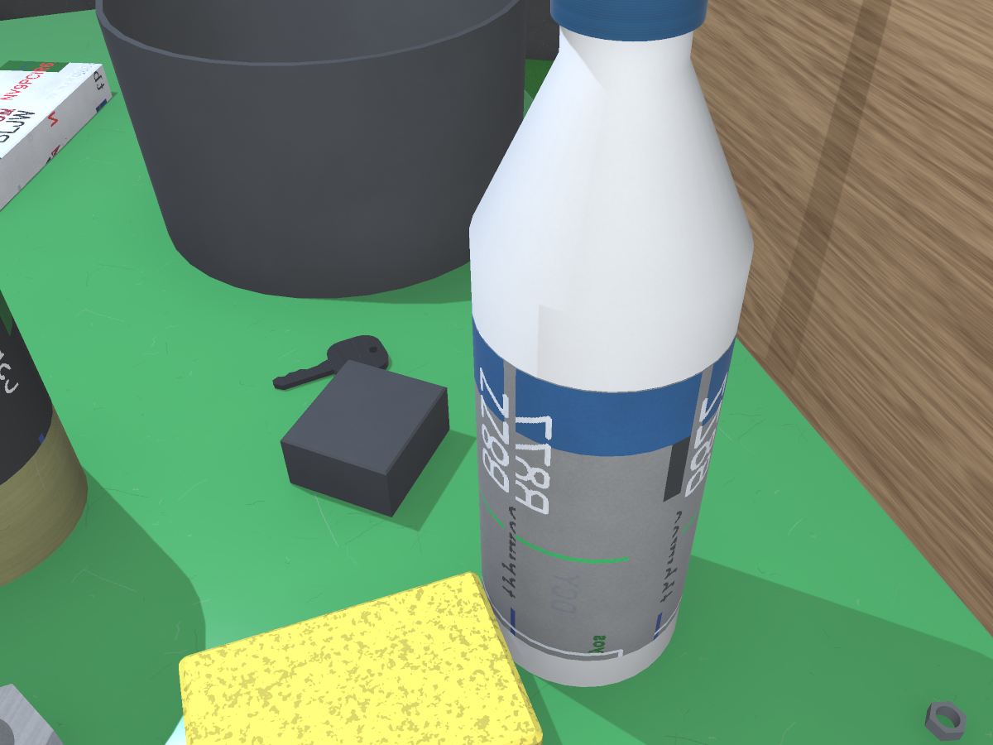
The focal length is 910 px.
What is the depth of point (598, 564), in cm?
23.8
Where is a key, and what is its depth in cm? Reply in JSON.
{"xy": [336, 358], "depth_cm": 39.3}
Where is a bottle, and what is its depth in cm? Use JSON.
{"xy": [602, 342], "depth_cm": 18.9}
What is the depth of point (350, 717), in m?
0.242
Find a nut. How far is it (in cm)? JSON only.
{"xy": [950, 713], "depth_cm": 26.9}
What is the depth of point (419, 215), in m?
0.415
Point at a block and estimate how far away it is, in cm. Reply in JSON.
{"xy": [366, 437], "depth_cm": 32.8}
